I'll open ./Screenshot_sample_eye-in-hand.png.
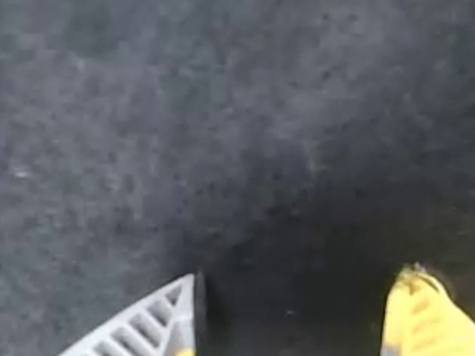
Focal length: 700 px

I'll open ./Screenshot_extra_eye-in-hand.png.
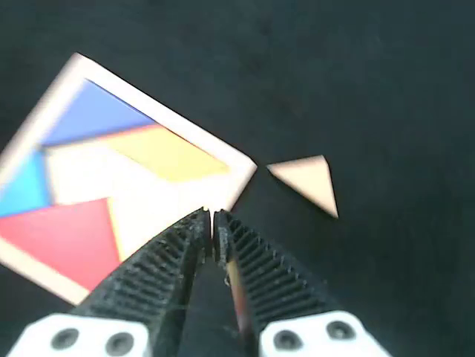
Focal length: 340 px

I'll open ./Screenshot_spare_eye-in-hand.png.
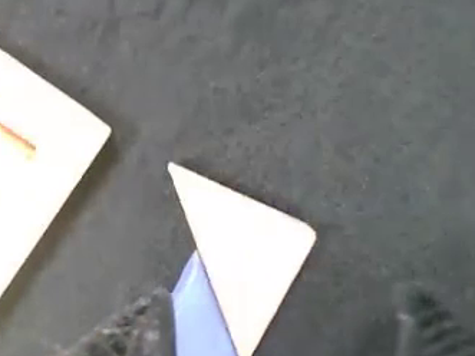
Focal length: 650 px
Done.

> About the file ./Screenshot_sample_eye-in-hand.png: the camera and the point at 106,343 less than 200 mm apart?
Yes
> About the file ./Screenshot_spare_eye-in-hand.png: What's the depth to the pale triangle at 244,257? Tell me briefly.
The camera is 145 mm from the pale triangle at 244,257.
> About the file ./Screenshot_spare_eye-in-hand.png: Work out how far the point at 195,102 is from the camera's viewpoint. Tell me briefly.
140 mm or so.
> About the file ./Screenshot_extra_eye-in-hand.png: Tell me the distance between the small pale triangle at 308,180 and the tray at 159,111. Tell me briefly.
~98 mm
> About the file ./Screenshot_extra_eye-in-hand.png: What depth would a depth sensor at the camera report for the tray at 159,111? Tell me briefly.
It's about 199 mm away.
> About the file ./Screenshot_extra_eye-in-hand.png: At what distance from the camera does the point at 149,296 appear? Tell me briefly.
It's about 88 mm away.
